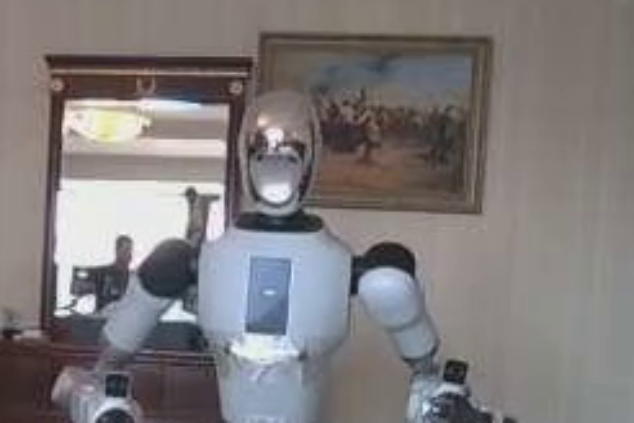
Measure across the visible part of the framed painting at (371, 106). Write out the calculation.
Actual size ≈ 60.0 cm
Opposite edges: (369, 209), (373, 36)
Apparent size = √((373 − 369)² + (209 − 36)²) = 173 px
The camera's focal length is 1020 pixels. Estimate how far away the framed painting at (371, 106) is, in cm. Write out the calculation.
Depth = focal length × actual size ÷ apparent size = 1020 × 60.0 ÷ 173 = 353.8 cm
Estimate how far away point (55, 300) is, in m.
3.681
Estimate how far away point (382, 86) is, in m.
3.514
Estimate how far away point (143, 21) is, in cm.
364.7
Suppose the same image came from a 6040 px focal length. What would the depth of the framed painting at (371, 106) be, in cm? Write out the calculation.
Depth = focal length × actual size ÷ apparent size = 6040 × 60.0 ÷ 173 = 2094.8 cm
